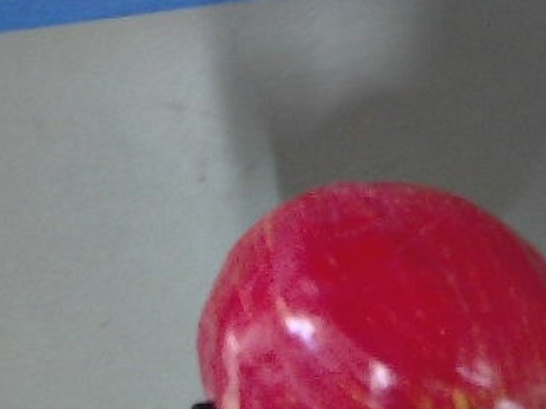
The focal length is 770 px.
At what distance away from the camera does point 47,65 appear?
22.4cm

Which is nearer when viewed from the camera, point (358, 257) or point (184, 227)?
point (358, 257)

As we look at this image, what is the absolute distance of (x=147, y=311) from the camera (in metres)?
0.25

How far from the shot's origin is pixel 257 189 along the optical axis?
22.7 centimetres

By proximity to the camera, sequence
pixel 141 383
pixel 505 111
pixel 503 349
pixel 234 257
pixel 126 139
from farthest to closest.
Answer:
1. pixel 141 383
2. pixel 126 139
3. pixel 505 111
4. pixel 234 257
5. pixel 503 349

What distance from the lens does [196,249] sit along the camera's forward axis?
0.776 ft

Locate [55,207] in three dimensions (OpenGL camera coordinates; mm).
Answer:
(-64, -1, -239)

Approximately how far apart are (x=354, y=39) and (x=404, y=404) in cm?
11.5

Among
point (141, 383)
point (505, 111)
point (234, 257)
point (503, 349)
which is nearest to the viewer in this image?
point (503, 349)

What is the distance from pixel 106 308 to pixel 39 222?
3.3 cm

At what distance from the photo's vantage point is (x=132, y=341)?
25.1 cm

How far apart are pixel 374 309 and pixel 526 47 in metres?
0.11

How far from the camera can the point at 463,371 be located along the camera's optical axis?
121 millimetres

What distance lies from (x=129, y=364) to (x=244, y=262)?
0.410 feet

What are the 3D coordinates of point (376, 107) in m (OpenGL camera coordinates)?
(0.029, 0.027, -0.213)

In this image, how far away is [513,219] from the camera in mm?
217

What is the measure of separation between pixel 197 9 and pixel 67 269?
0.298ft

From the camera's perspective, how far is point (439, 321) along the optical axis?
0.12 m

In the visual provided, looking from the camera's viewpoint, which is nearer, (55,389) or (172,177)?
(172,177)

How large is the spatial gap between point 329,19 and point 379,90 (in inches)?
0.95

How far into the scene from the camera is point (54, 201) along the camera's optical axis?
23.9 centimetres

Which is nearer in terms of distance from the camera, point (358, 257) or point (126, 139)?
point (358, 257)

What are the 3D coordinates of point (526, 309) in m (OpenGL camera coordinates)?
(0.043, -0.018, -0.128)
